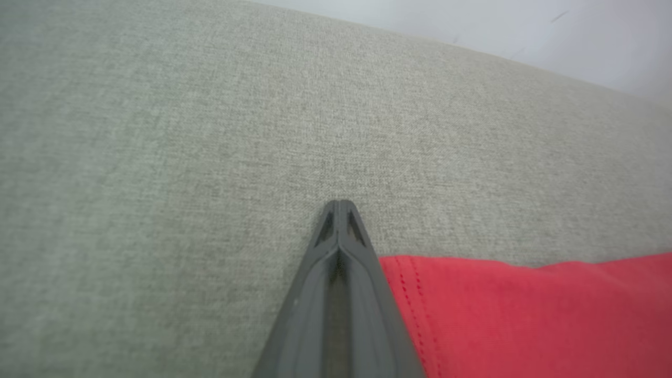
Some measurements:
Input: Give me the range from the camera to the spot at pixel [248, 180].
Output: 3.5 in
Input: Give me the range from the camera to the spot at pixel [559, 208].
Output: 4.2 in
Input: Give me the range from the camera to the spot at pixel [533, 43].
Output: 13.3 in
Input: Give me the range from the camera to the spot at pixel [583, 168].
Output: 4.8 in
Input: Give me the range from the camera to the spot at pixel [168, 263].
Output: 2.9 in
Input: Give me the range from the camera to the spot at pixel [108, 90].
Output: 3.8 in
